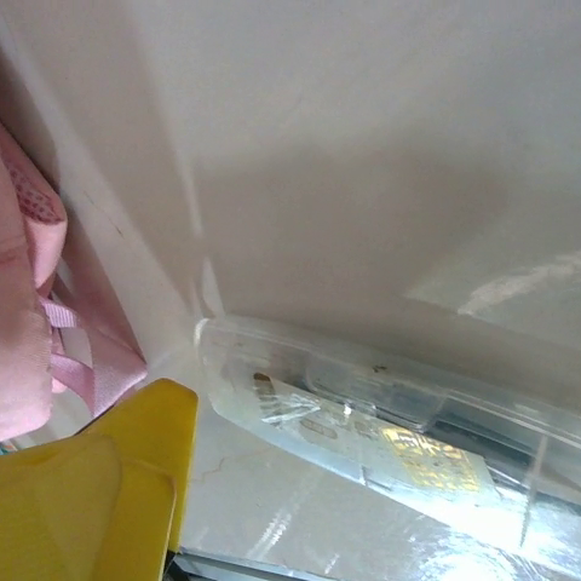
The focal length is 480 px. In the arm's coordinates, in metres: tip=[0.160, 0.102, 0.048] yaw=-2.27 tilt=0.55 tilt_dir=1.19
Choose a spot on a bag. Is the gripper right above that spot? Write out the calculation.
Bag: pixel (16, 362)
Going straight down, the gripper lands at: (429, 350)
Gap right in the image ≈ -0.143 m
Gap up in the image ≈ -0.042 m
Image right, in the arm's axes = (cos(yaw), sin(yaw)) = (cos(-2.27), sin(-2.27)) = (-0.644, -0.765)
Image up, in the arm's axes = (-sin(yaw), cos(yaw)) = (0.765, -0.644)
Move = gap right × image right + gap up × image up = -0.143 × (-0.644, -0.765) + (-0.042) × (0.765, -0.644) = (0.060, 0.136) m
New position = tip + move = (0.160, 0.102) + (0.060, 0.136) = (0.220, 0.238) m
Distance to move = √(0.060² + 0.136²) = 0.149 m
Lined up (within 0.02 m)? 0.149 ≥ 0.02, so no
